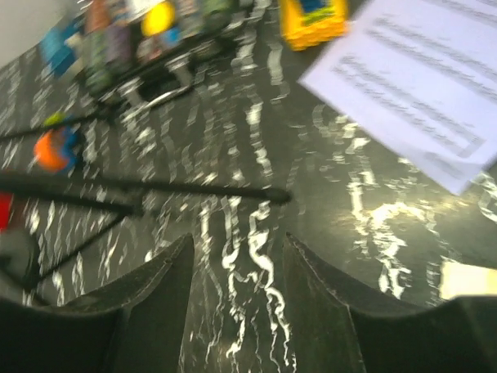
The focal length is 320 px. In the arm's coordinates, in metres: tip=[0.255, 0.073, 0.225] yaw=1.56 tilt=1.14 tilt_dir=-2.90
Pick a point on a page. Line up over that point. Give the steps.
Page: at (415, 71)
Where the gripper would land: (340, 256)
Gap right in the picture ≈ 0.088 m
Gap up in the picture ≈ 0.181 m
Picture right, in the arm's axes = (cos(yaw), sin(yaw)) = (cos(1.56), sin(1.56)) = (0.011, 1.000)
Picture up, in the arm's axes = (-sin(yaw), cos(yaw)) = (-1.000, 0.011)
Move = gap right * picture right + gap up * picture up = 0.088 * (0.011, 1.000) + 0.181 * (-1.000, 0.011) = (-0.180, 0.090) m
Goal = tip + move = (0.255, 0.073) + (-0.180, 0.090) = (0.075, 0.163) m
Length of the move = sqrt((-0.180)^2 + 0.090^2) = 0.201 m
Lined up before moving (within 0.02 m)? 0.201 >= 0.02, so no
